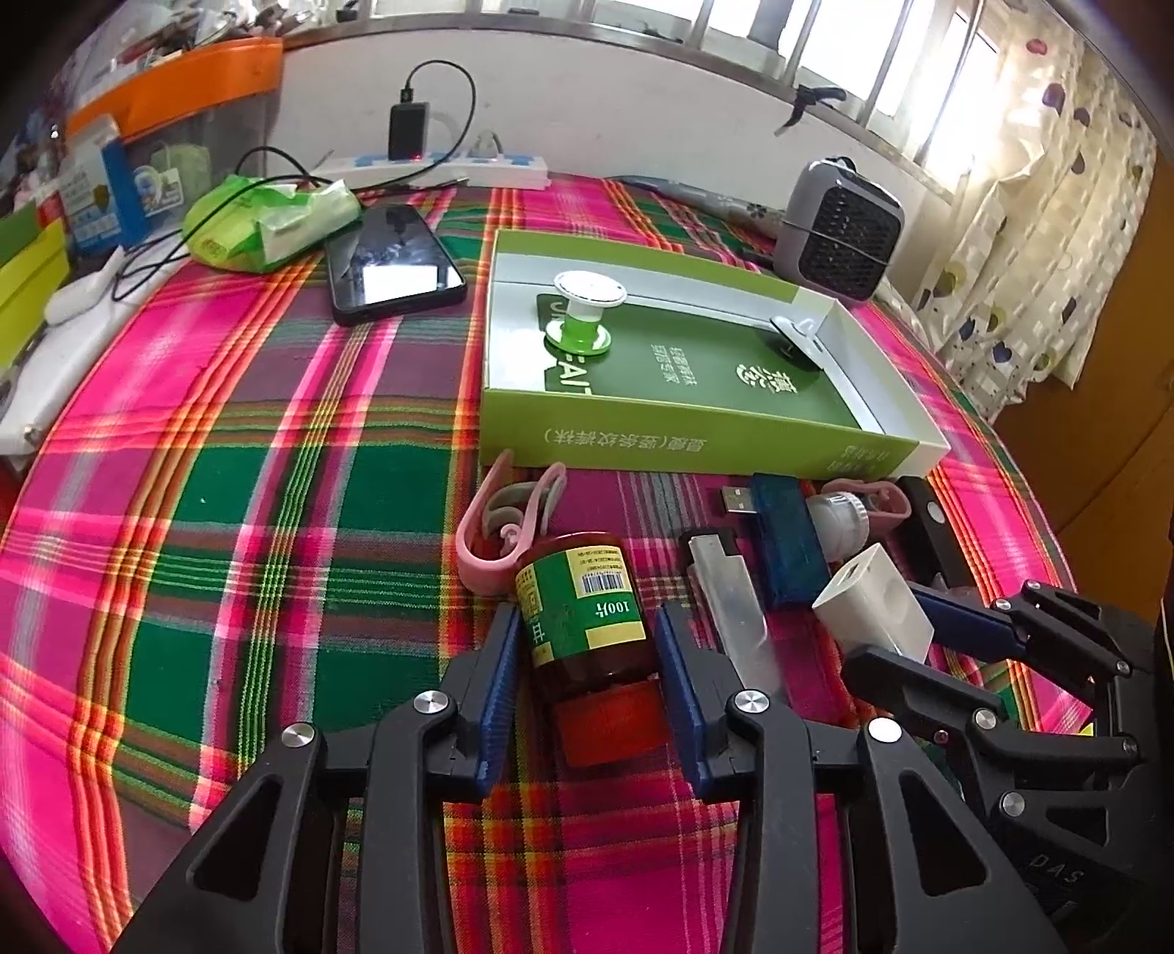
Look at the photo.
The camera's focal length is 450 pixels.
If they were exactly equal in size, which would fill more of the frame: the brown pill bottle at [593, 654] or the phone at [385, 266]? the brown pill bottle
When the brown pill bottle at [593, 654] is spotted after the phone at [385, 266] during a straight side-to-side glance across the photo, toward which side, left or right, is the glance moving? right
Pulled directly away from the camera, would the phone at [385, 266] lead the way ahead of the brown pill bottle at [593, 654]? yes
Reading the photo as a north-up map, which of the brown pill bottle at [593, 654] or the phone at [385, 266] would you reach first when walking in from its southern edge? the brown pill bottle
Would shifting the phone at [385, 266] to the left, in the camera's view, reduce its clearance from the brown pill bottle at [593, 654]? no
